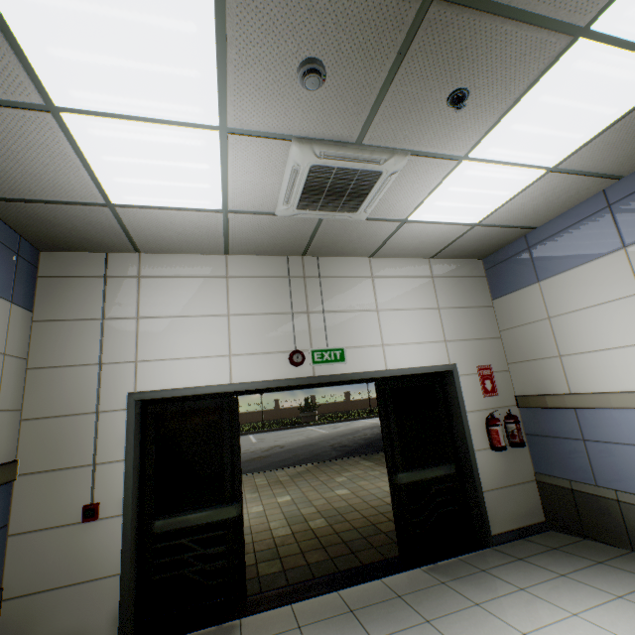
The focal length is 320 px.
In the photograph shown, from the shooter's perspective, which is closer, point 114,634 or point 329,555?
point 114,634

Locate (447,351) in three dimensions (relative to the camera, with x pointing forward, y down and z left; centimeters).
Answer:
(455, 49, -187)

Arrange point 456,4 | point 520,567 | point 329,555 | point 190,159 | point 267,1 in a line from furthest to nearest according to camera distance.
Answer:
point 329,555 > point 520,567 > point 190,159 > point 456,4 > point 267,1

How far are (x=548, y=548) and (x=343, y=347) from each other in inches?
130

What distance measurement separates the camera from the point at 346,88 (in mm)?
2010

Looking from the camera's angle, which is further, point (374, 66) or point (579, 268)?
point (579, 268)

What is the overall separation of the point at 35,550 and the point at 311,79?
4.44m

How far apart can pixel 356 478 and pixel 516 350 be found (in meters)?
4.95

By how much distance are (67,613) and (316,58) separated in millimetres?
4797

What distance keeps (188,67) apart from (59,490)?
3745mm

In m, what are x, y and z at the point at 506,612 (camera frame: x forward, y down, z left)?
(2.62, 2.43, -1.56)

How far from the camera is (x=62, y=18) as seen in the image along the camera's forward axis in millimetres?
1510

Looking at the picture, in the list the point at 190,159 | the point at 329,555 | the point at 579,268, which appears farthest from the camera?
the point at 329,555

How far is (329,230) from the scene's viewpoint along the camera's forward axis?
373 centimetres

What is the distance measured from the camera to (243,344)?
3.84 metres

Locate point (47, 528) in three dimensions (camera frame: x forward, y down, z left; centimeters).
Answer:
(295, 196, 251)

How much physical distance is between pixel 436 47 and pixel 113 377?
3.94 meters

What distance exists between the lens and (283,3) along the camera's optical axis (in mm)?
1543

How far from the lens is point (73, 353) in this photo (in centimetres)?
337

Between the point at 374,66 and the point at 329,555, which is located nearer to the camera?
the point at 374,66

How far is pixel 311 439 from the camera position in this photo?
15.8m

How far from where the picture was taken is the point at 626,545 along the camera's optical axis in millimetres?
3385

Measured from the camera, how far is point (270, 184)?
2816 millimetres
